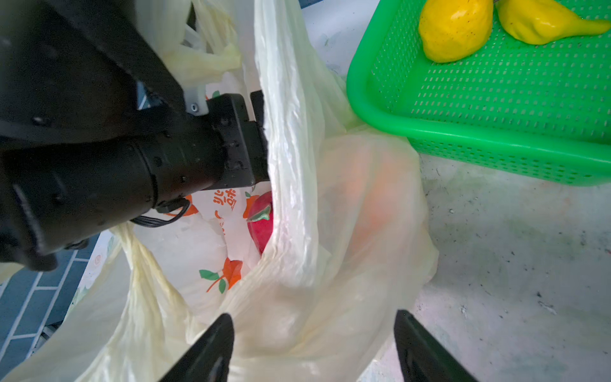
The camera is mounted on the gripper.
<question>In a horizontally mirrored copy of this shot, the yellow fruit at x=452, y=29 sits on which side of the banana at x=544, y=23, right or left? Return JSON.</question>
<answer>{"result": "right"}</answer>
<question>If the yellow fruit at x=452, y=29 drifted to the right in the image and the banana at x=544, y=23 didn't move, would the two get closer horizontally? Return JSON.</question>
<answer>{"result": "yes"}</answer>
